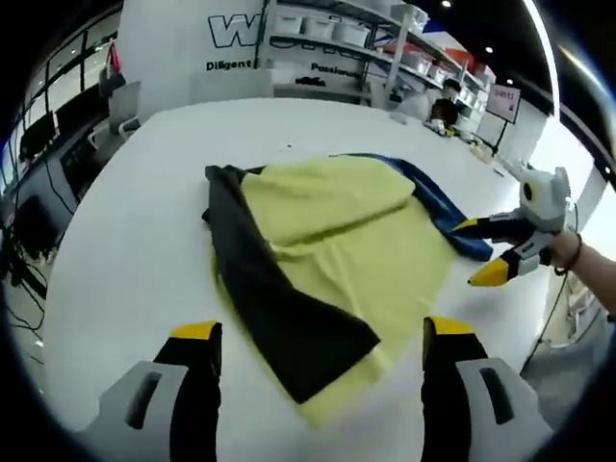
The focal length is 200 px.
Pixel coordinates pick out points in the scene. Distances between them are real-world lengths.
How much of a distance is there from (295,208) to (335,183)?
3.28 inches

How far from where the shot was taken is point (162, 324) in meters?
0.137

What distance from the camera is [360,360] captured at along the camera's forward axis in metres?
0.147

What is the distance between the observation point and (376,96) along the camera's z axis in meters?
1.684

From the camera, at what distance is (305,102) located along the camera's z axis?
31.07 inches

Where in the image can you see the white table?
(125,270)

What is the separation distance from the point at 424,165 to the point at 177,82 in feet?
6.229

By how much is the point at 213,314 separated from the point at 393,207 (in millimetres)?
275

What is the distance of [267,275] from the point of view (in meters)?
0.173

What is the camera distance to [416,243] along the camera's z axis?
258mm

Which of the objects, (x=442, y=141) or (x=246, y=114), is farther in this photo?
(x=442, y=141)

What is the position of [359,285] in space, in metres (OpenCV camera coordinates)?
(0.048, 0.055, 0.200)

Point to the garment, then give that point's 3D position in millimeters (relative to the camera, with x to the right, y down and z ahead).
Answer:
(337,241), at (28, 11, 234)

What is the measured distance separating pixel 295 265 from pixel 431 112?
184.1 cm

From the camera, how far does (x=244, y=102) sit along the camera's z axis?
68.6cm

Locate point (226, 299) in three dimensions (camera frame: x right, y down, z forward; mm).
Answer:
(-80, 64, 171)

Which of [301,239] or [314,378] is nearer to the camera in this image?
[314,378]

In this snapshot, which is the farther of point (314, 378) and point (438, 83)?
point (438, 83)

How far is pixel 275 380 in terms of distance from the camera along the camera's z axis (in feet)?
0.424

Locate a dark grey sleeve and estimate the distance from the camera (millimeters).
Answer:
(269,295), 167 millimeters
